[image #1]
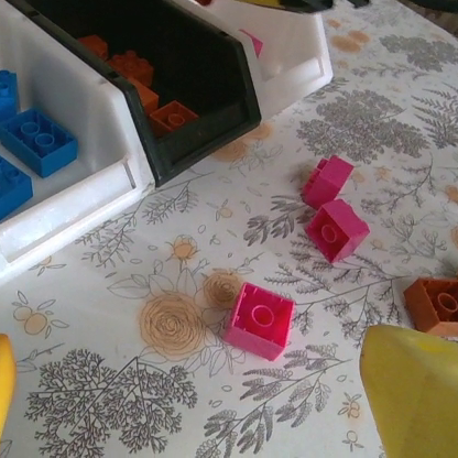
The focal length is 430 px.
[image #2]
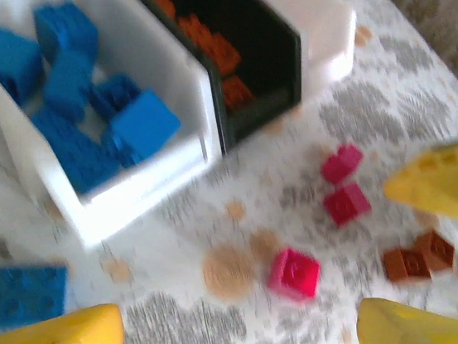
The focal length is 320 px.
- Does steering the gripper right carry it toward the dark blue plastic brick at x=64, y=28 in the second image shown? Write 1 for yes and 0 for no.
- 0
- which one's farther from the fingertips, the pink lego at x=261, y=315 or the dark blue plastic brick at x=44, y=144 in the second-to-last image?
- The dark blue plastic brick
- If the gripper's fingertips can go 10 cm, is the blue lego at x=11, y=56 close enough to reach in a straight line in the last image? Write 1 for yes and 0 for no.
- 0
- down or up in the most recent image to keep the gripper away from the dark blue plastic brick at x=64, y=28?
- Down
